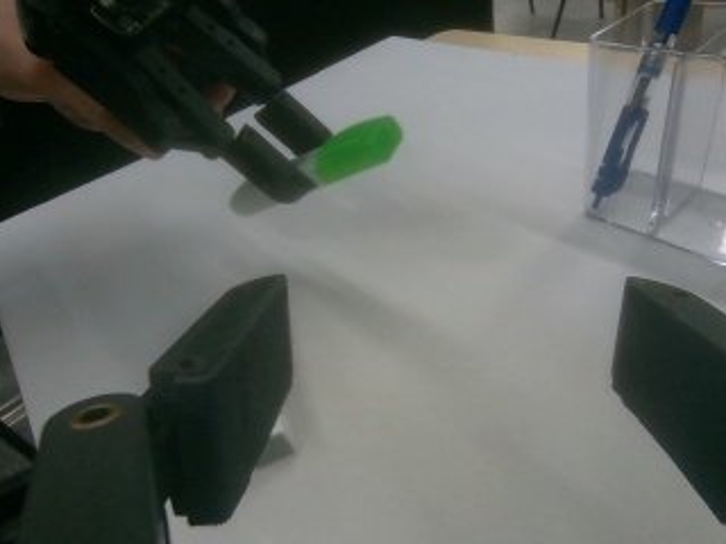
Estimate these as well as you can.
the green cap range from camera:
21.5 centimetres
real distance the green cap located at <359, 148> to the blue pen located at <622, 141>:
13.3 centimetres
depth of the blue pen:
24.7 centimetres
